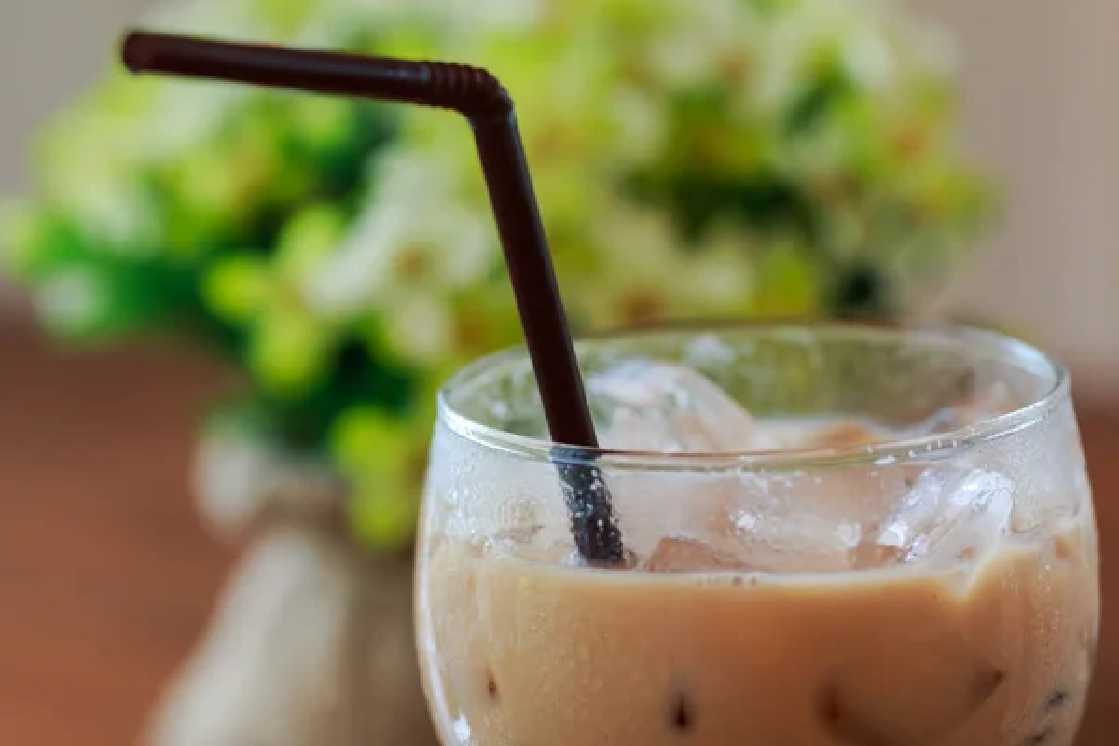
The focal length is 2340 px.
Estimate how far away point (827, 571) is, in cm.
26.4
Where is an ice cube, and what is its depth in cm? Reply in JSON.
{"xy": [666, 411], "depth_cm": 31.0}
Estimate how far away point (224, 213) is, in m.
0.443
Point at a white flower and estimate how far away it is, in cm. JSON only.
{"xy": [405, 243], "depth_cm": 40.8}
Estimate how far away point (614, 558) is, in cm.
26.6
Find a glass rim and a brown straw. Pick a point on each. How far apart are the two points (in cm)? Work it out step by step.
Glass rim: pixel (780, 459), depth ≈ 26.1 cm
Brown straw: pixel (504, 204), depth ≈ 27.7 cm
Offset in the image plane ≈ 4.3 cm
Depth offset = 27.7 - 26.1 = 1.6 cm
Straight-line distance = sqrt(offset in the image plane^2 + depth offset^2) = sqrt(4.3^2 + 1.6^2) = 4.6 cm
